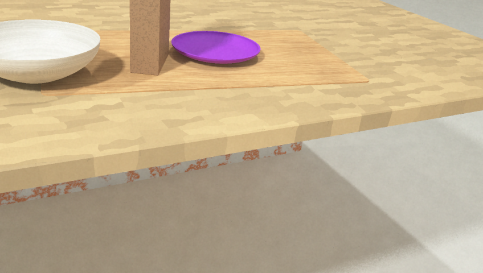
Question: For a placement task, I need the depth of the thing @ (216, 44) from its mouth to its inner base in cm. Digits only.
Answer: 1.3

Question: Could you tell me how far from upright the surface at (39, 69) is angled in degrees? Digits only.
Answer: 24

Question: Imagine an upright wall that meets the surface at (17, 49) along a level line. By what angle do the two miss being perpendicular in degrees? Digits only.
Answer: 35

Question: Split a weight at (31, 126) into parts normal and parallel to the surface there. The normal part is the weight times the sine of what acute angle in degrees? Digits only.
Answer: 90

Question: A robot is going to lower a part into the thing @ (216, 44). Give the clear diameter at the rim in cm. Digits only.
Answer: 14.1

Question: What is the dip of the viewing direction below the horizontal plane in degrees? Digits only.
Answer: 28

